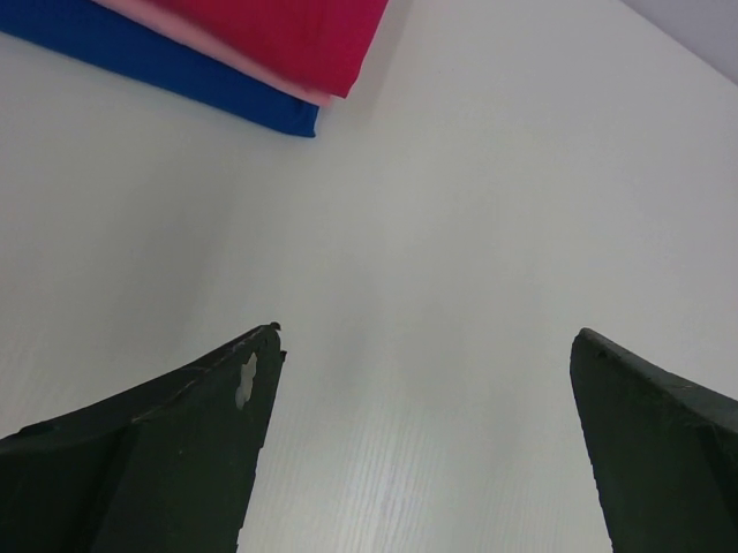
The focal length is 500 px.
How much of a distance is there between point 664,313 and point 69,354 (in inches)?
18.89

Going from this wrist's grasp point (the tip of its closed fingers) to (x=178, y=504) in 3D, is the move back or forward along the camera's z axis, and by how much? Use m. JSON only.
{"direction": "back", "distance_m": 0.054}

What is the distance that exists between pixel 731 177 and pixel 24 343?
0.675 m

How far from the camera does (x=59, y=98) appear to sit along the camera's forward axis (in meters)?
0.318

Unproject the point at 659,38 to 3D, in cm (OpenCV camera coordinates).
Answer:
(33.7, -27.7, 54.1)

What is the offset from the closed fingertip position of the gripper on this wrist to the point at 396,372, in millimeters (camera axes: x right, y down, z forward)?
(4, 49, 204)

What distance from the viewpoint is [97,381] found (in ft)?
0.963

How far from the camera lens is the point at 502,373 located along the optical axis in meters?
0.381

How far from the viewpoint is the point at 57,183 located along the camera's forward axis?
308 millimetres

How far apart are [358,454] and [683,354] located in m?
0.337

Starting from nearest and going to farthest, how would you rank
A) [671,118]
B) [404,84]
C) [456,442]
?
[456,442] < [404,84] < [671,118]

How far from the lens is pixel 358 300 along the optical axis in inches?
13.93

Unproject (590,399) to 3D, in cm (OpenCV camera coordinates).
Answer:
(5.8, 3.2, 12.4)

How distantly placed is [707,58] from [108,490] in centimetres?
72.6

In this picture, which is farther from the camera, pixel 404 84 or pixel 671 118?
pixel 671 118

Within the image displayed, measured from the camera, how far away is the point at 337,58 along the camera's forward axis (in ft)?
1.020

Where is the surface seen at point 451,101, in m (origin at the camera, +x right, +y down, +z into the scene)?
(0.071, -0.148, 0.418)

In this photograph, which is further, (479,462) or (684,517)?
(479,462)

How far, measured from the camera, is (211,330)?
319mm

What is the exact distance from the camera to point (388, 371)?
1.151 feet

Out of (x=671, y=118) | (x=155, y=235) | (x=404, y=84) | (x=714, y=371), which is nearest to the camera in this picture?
(x=155, y=235)

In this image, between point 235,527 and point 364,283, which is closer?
point 235,527

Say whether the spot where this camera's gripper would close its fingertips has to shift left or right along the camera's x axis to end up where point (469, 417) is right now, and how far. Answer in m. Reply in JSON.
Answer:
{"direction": "right", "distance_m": 0.060}

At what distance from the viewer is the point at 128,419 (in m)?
0.085

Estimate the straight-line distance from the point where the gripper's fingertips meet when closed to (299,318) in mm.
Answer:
199

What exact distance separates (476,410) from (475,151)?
0.699ft

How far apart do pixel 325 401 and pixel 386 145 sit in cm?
19.7
